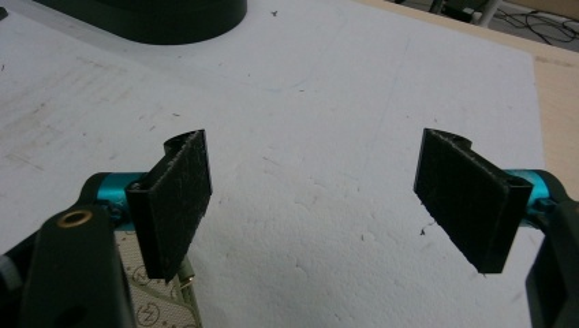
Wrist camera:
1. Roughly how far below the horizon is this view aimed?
approx. 52 deg
